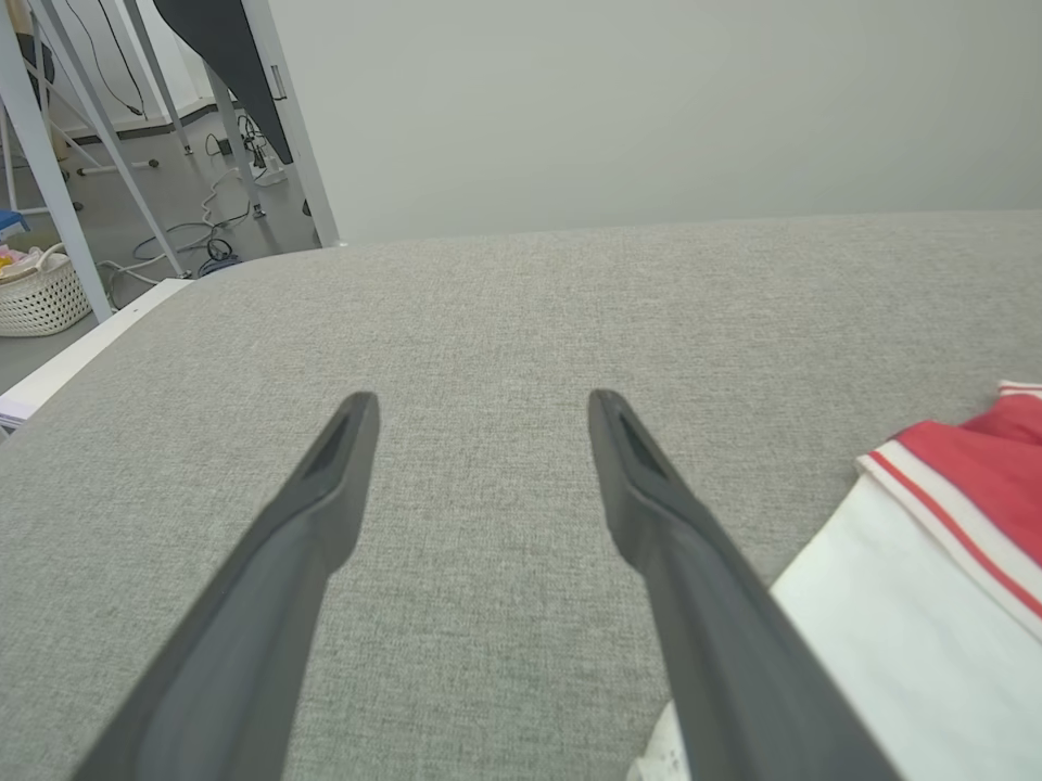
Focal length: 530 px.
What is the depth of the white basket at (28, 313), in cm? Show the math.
True size ≈ 13.2 cm
Edge pixels: (10, 279), (40, 336)
Size in the image = √((40 − 10)² + (336 − 279)²) = 64 px
Distance from the camera = focal length × true size ÷ size in the image = 530 × 13.2 ÷ 64 = 109.3 cm
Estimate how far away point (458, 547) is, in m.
0.183
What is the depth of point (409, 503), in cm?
20.0
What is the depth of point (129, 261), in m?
1.437
